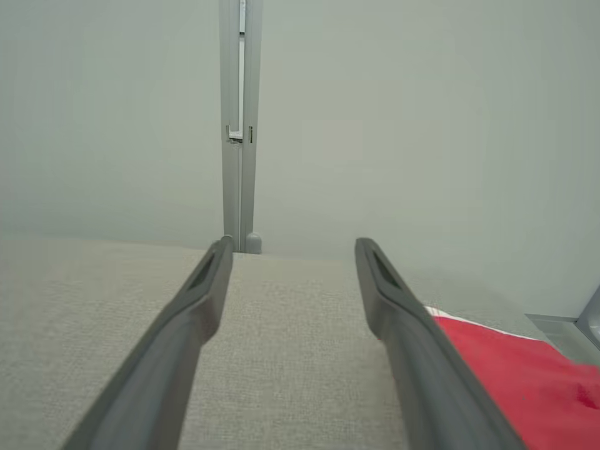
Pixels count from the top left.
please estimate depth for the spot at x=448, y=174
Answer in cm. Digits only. 71.7
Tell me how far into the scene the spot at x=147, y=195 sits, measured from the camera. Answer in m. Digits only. 0.714
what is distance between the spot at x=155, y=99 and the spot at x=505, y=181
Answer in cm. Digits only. 80.0
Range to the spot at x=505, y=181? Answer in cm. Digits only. 72.5
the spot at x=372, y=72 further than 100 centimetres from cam No.
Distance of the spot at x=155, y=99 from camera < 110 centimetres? Yes.
